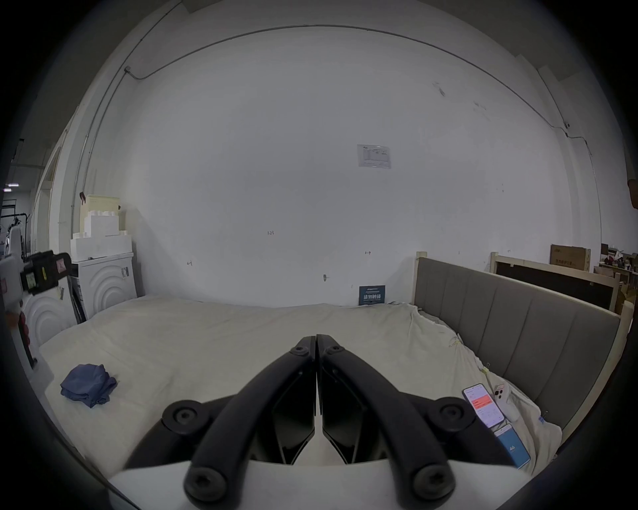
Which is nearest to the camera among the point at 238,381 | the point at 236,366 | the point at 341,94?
the point at 238,381

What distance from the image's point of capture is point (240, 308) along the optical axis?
3.509 feet

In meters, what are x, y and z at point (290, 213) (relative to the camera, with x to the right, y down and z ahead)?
(-0.180, -0.262, 1.144)

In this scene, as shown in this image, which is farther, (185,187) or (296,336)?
(185,187)

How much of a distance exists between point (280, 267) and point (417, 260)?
0.871 meters

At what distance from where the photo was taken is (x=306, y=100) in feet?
3.452

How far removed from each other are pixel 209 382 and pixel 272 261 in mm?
824

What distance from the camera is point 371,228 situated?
1152 millimetres

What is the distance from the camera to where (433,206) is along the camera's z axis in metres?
1.132

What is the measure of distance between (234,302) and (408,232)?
4.156ft

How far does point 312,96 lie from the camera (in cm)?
104.7

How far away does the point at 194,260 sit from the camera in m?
1.173

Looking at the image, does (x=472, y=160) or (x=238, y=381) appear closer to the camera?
(x=238, y=381)

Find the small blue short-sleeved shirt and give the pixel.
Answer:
(88, 383)

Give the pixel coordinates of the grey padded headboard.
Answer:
(517, 309)

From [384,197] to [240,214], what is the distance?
0.937m

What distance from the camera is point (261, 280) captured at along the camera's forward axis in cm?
118.3

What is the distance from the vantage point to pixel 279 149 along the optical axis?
3.609 ft

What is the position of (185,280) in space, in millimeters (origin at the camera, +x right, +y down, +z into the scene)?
(-1011, 187, 1186)
